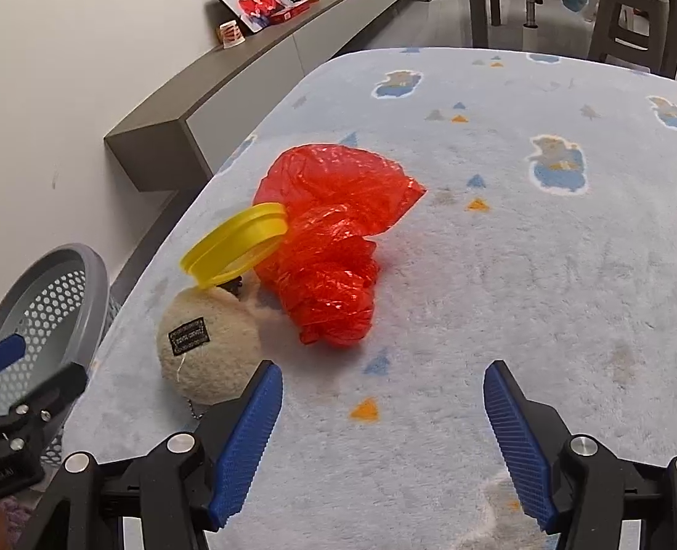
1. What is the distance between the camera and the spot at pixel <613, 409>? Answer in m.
0.157 m.
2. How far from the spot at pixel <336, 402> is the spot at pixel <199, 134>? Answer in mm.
751 mm.
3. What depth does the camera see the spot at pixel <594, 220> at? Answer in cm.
23.6 cm.
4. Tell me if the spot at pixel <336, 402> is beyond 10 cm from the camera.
Yes.
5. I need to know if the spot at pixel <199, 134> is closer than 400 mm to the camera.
No.
